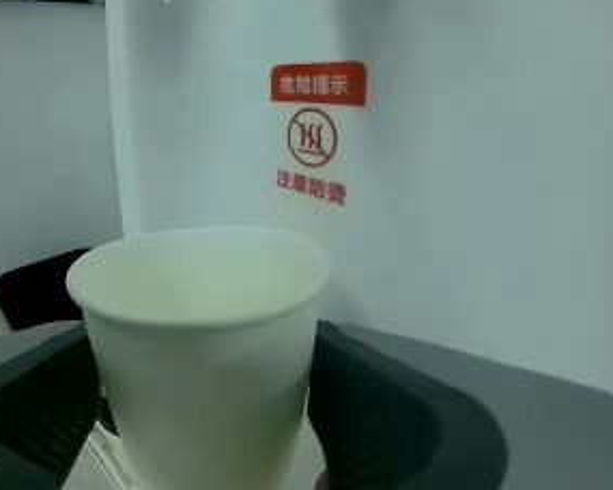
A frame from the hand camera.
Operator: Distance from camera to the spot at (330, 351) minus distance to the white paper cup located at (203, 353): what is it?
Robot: 2.5cm
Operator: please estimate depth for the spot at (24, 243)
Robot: 44.3cm
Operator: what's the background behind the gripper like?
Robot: There's a smooth, pale panel with red Chinese warning text on it.
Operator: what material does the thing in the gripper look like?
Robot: Paper, by the look of it
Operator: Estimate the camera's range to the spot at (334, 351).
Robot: 8.4cm
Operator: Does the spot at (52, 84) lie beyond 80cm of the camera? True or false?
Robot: false
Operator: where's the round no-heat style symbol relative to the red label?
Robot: The round symbol is just below the red label.
